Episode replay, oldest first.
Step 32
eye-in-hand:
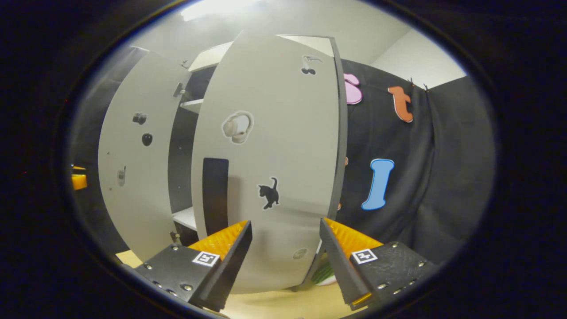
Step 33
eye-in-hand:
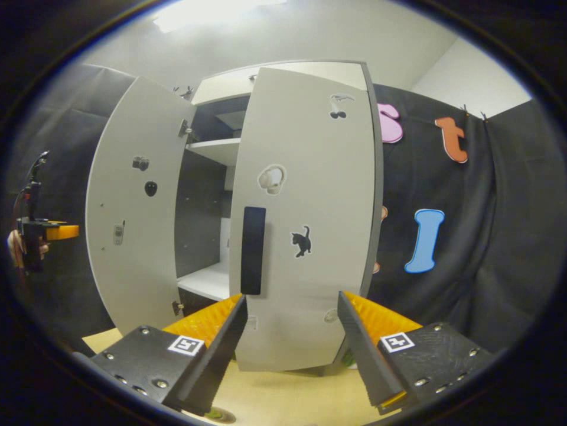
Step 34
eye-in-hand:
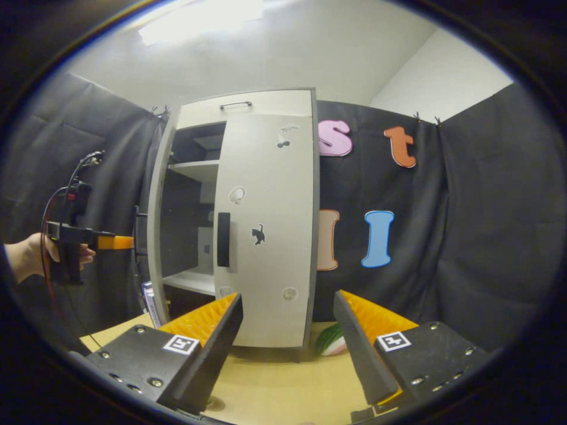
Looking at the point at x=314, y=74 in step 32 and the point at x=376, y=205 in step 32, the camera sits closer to the point at x=314, y=74 in step 32.
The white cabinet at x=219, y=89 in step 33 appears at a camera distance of 42.3 cm.
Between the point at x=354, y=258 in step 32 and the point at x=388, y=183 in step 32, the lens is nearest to the point at x=354, y=258 in step 32.
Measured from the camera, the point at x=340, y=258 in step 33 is 33.4 cm away.
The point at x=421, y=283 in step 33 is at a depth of 62.1 cm.
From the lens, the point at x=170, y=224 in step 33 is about 43.2 cm away.
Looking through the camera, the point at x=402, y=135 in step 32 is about 56.8 cm away.
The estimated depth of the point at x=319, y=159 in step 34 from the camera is 84.8 cm.
